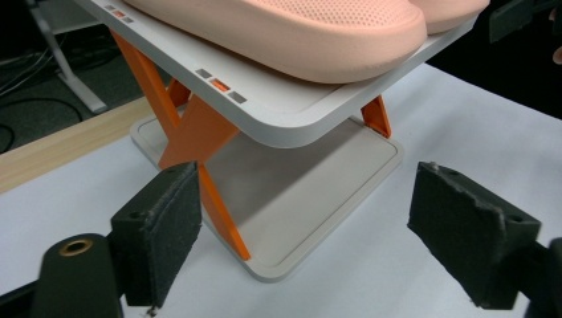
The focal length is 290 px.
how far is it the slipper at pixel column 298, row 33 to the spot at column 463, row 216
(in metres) Looks like 0.098 metres.
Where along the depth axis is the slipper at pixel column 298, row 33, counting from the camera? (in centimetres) Around 12.8 centimetres.
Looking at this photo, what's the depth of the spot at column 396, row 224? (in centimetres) Looks like 29.5 centimetres.
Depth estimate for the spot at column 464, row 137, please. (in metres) 0.398 metres.
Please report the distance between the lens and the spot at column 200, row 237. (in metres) Depth: 0.269 metres.
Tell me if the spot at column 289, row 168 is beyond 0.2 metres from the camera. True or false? true
